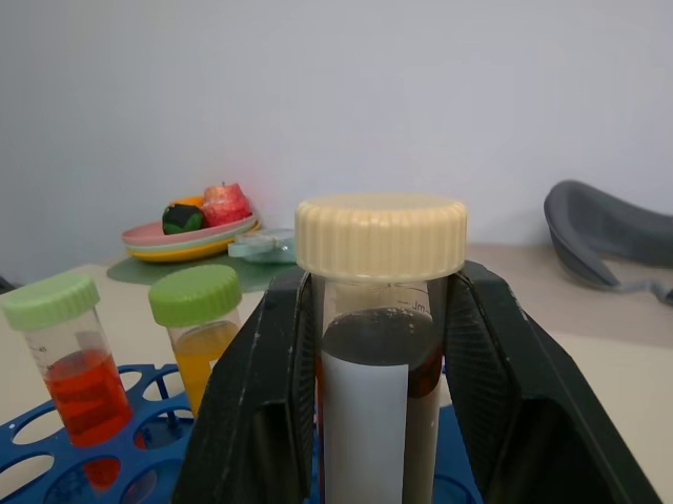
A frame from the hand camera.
Euclidean distance the surface at (120,422) to the surface at (104,27) ... 80.6 centimetres
farther target (the surface at (574,369), the surface at (111,107)) ... the surface at (111,107)
the surface at (465,226) observed depth ... 7.8 centimetres
